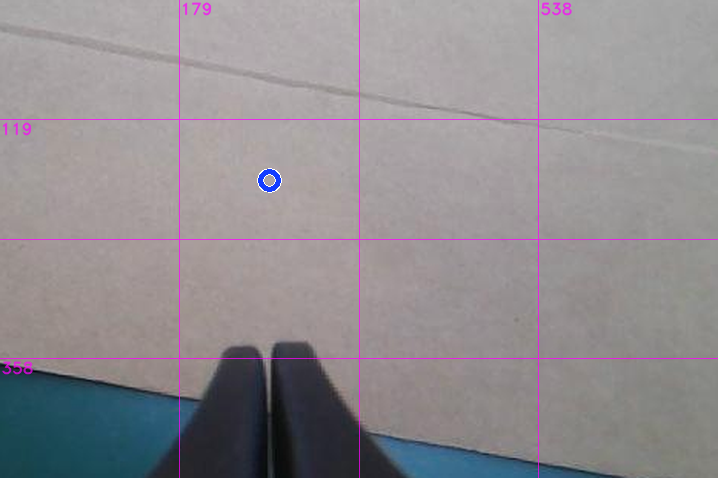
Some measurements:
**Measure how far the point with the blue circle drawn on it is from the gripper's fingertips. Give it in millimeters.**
116 millimetres

